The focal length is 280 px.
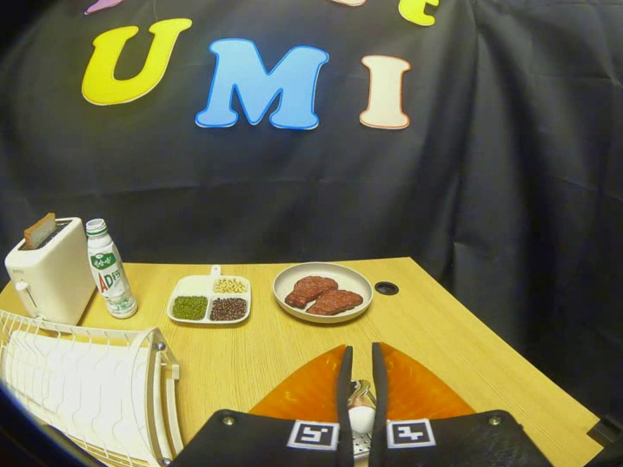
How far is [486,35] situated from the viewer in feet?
2.28

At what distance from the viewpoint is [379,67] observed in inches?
29.17

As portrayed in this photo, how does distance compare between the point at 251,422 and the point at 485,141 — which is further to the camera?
the point at 485,141

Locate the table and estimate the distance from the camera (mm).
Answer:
(499,364), 326 mm

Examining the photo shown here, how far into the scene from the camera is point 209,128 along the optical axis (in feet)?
2.20

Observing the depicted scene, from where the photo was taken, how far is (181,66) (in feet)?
1.90

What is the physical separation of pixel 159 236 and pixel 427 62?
1.06 m

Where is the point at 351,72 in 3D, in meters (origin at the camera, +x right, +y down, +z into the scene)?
(0.095, -0.559, 0.727)

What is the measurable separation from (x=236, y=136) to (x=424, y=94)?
0.62 meters

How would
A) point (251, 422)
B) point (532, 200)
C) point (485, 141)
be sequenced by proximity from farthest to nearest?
point (485, 141)
point (532, 200)
point (251, 422)

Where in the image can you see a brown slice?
[39, 230]

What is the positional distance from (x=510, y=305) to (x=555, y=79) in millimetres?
865

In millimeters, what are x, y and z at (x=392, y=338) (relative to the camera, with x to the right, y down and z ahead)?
(125, 198, 420)

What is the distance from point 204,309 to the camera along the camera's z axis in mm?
463

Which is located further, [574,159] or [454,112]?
[454,112]

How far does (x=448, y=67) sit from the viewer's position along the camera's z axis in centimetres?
77.5

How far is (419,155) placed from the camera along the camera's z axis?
84.7 centimetres

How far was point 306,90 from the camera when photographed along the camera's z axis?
714 millimetres

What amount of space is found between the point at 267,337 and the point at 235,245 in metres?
0.42
